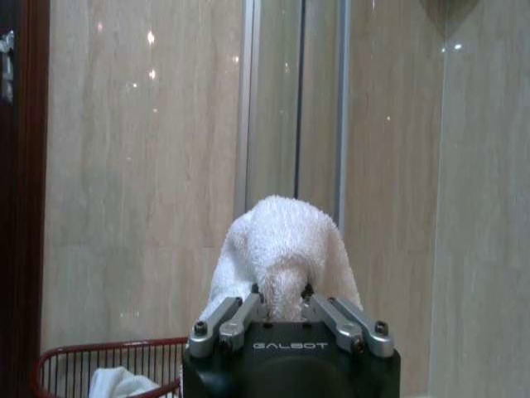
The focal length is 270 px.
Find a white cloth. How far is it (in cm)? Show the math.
Position in the image: (117, 381)
Endpoints: (90, 382), (153, 382)
Size in the image = 153 - 90 = 63 px
Physical size ≈ 13.6 cm
Distance from the camera = focal length × physical size / size in the image = 270 × 13.6 / 63 = 58.3 cm
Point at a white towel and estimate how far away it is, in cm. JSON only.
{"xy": [284, 246], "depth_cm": 17.7}
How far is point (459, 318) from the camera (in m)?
0.996
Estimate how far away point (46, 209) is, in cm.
68.0
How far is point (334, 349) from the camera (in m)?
0.123
